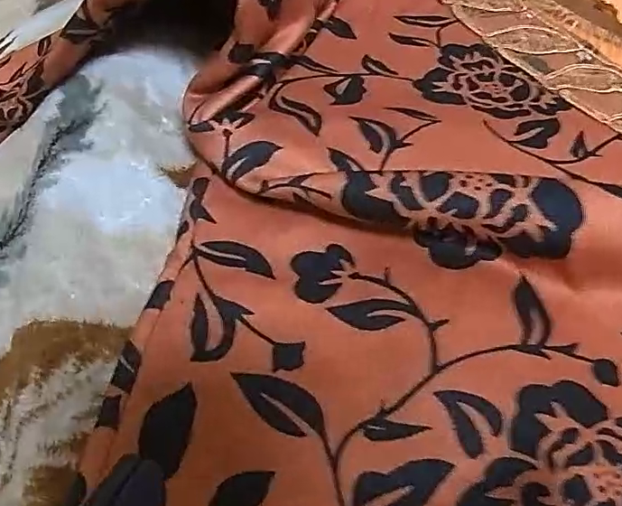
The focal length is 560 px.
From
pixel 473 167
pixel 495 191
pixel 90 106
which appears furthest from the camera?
pixel 90 106

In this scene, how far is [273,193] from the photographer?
8.43 inches

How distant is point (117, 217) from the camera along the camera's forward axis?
22.7 centimetres

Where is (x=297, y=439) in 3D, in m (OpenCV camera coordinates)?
(-0.005, 0.057, 0.164)

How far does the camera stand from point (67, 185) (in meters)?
0.231

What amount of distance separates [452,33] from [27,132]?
235mm

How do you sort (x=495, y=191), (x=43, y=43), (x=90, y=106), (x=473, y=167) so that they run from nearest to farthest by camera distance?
(x=495, y=191)
(x=473, y=167)
(x=90, y=106)
(x=43, y=43)

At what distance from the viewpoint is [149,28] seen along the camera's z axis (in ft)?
0.888

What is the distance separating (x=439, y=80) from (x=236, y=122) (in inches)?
4.13

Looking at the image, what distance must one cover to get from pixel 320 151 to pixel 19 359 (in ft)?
0.484

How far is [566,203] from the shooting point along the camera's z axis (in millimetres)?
175

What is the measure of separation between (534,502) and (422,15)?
0.268 meters

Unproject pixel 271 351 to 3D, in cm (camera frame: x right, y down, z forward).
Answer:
(-1.4, 3.3, 18.4)

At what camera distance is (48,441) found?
0.575 feet

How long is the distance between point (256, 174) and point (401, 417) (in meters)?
0.111

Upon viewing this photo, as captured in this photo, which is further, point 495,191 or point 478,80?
point 478,80

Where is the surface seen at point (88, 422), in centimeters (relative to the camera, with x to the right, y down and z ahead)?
(-8.0, 5.7, 17.8)

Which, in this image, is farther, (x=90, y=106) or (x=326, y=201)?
(x=90, y=106)

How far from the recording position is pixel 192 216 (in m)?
0.224

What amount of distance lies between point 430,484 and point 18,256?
0.202 meters

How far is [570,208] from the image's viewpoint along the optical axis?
0.174 meters

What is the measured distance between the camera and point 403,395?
0.550 feet

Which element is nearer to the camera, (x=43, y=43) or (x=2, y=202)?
(x=2, y=202)
